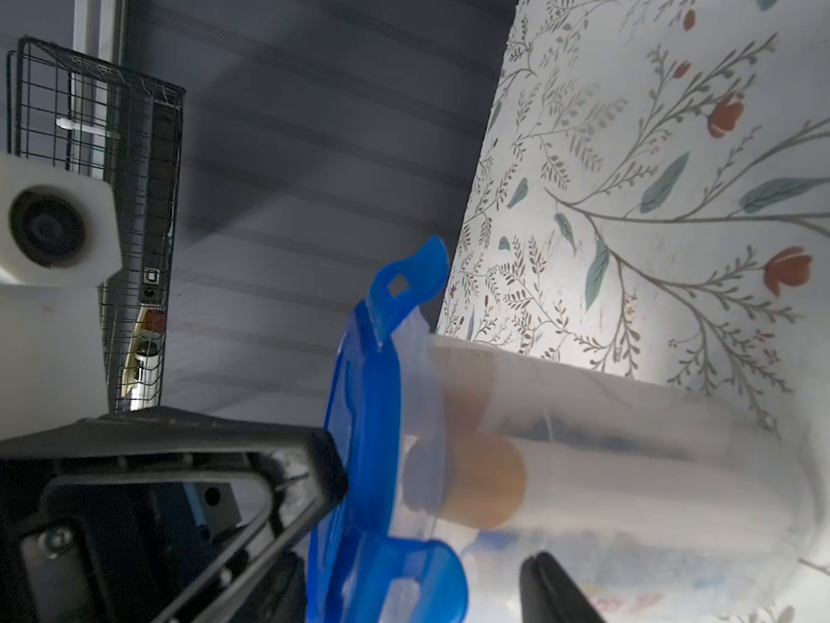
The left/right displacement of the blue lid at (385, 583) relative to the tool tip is 0.7 cm to the left.
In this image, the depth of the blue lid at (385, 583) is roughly 8.3 cm.
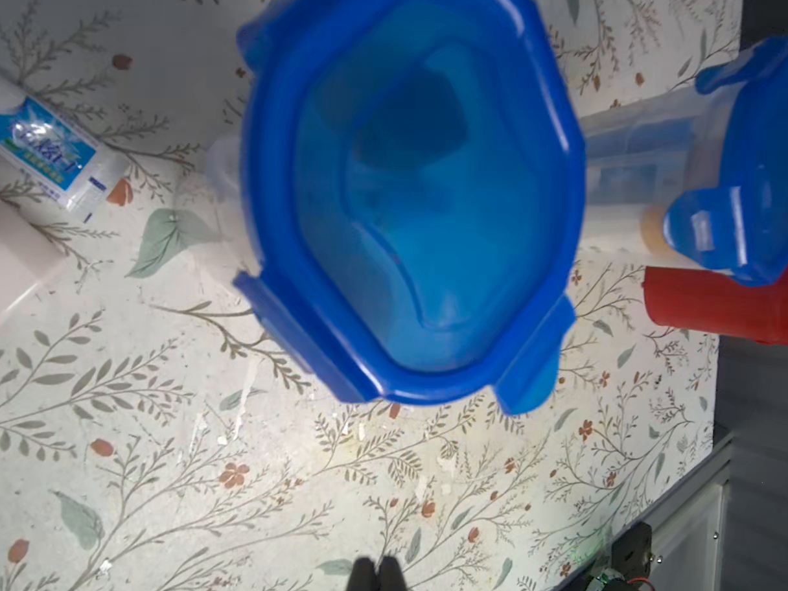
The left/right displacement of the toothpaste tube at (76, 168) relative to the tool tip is 11.3 cm to the left.
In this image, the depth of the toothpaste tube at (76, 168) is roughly 16.7 cm.
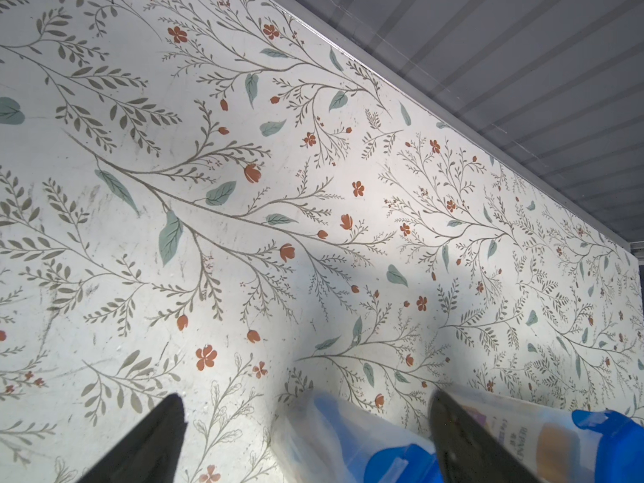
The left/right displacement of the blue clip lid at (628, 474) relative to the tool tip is 22.3 cm to the right.
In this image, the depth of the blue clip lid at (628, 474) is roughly 19.5 cm.
